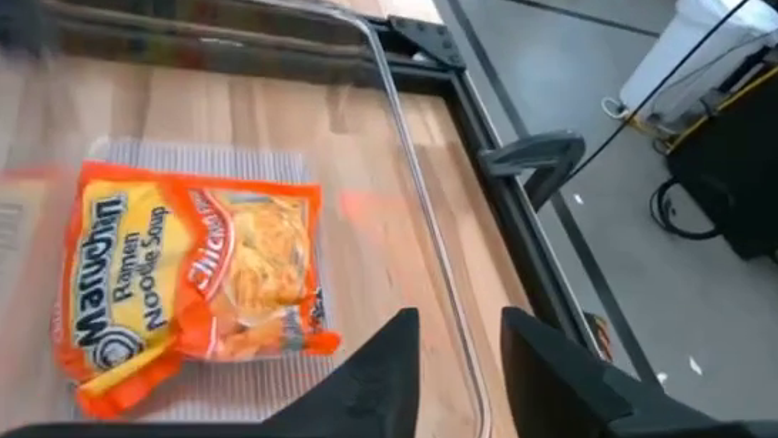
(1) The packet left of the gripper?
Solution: Yes.
